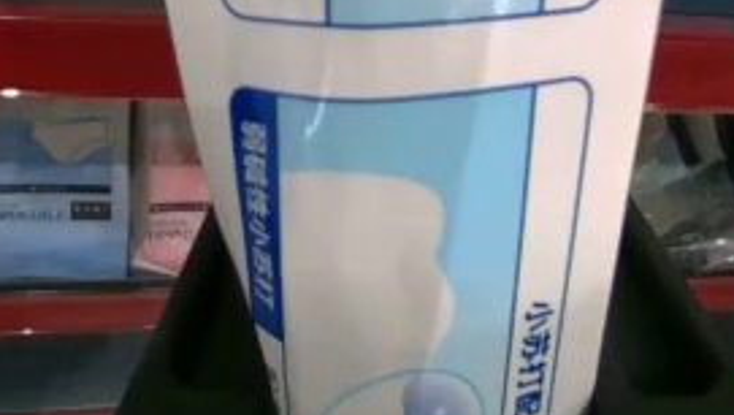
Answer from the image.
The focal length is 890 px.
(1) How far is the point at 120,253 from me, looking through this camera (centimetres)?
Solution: 67.4 cm
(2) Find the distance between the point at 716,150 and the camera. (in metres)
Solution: 0.823 m
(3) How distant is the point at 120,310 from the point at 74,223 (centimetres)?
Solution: 8.7 cm
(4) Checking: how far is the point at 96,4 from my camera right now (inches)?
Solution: 12.3 in
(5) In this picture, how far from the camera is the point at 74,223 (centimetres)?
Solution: 66.1 cm
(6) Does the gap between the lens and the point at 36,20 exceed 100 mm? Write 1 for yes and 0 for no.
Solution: 1
